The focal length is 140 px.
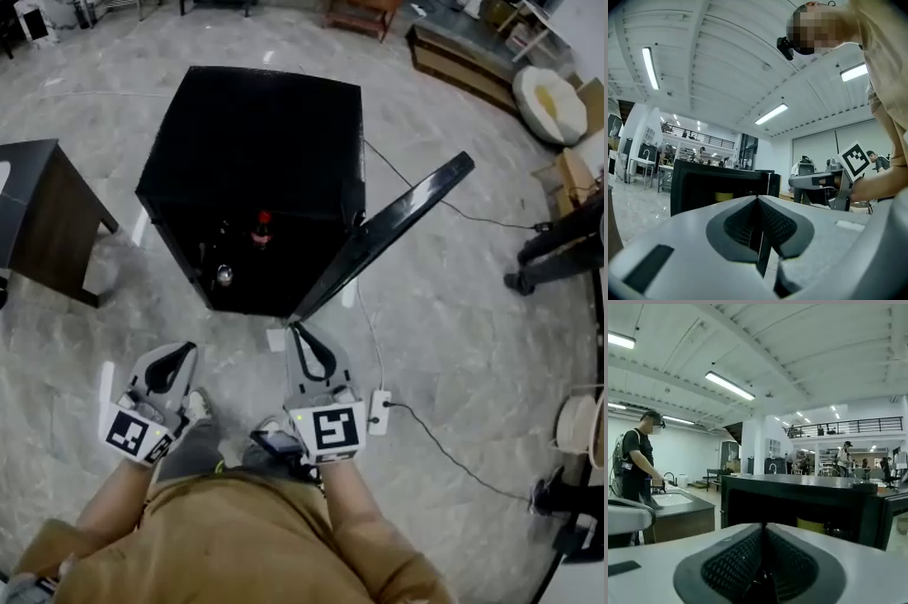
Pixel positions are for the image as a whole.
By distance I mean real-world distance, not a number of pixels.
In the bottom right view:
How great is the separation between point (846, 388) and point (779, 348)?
83.85 inches

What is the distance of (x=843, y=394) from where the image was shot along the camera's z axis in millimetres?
3318

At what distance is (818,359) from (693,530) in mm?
3303

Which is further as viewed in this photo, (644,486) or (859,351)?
(859,351)

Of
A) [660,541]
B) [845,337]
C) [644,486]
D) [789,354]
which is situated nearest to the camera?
[660,541]

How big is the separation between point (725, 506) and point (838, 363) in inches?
128.32

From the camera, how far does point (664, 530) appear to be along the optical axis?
80.8 cm

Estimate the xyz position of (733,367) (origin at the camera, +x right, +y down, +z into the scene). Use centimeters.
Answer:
(-55.4, -191.4, 274.3)

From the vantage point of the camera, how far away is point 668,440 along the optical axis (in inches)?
205.96

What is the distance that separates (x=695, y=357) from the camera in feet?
7.93

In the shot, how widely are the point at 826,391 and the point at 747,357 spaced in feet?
7.53

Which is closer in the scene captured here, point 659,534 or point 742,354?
point 659,534

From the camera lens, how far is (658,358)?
234.5 centimetres

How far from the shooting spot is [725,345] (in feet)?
6.98

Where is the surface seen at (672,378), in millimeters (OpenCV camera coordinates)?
(-2283, -1985, 3070)

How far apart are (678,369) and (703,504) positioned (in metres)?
3.29

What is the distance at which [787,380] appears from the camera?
2851 mm

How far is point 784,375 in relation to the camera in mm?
2751

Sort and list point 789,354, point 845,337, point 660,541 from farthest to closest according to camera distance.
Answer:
point 789,354 > point 845,337 > point 660,541

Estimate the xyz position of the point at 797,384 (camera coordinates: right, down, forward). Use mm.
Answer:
(1006, -1802, 3211)

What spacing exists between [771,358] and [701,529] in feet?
9.53

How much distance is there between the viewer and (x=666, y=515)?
0.84m
